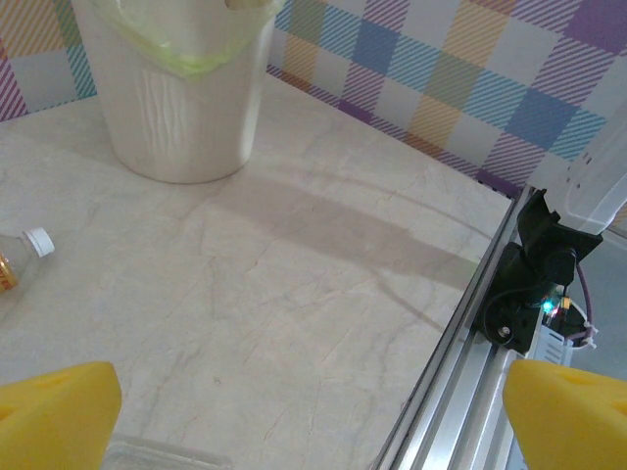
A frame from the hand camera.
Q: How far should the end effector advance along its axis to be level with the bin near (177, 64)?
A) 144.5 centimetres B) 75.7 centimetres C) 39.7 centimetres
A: C
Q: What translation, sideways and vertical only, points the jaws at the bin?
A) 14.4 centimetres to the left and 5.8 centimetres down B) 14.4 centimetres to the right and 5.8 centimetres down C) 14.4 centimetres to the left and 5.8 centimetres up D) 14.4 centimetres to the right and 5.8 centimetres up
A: C
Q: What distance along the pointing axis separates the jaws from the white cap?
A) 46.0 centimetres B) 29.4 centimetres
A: B
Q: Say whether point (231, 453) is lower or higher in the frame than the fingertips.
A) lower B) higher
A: A
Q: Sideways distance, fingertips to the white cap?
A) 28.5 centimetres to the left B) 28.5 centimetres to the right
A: A
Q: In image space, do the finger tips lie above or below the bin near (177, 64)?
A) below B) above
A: A
